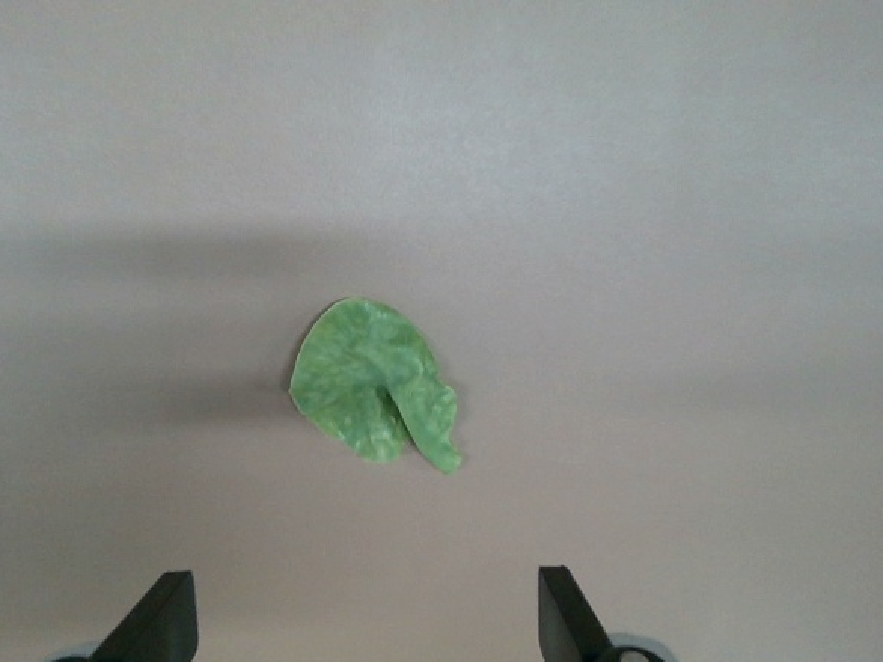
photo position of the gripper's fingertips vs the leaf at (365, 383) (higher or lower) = lower
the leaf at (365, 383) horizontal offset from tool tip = left: 1.6 centimeters
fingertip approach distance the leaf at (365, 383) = 23.9 centimeters
